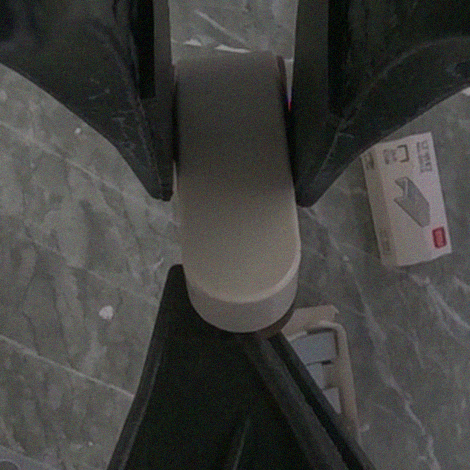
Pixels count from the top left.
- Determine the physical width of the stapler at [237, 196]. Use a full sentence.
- Side to side, the width of the stapler at [237, 196] is about 0.9 inches.
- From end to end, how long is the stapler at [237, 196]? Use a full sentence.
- In real life, the stapler at [237, 196] is about 2.2 inches long.
